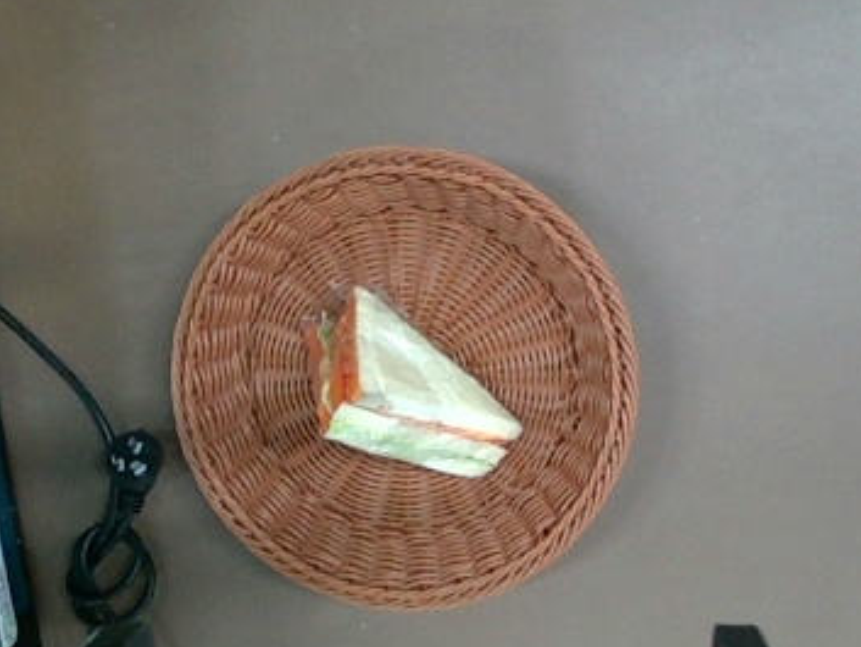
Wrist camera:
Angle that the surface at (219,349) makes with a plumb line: 31°
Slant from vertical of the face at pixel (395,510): 86°
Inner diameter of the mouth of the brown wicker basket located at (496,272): 274 mm
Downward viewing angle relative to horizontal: 81°
